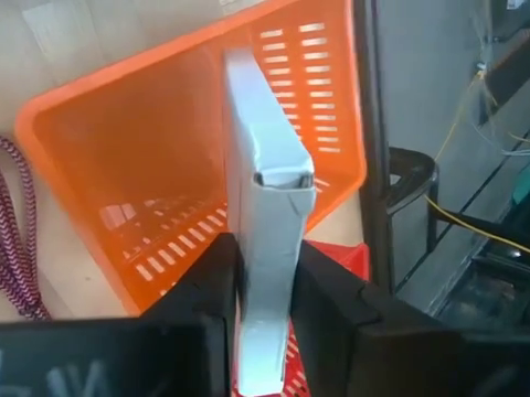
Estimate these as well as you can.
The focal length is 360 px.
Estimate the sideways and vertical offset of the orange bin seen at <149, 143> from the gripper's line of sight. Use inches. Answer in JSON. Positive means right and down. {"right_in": -2, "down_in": -1}
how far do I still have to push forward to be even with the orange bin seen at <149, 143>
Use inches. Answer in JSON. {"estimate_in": 3}
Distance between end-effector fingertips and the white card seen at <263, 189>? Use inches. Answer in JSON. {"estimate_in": 2}
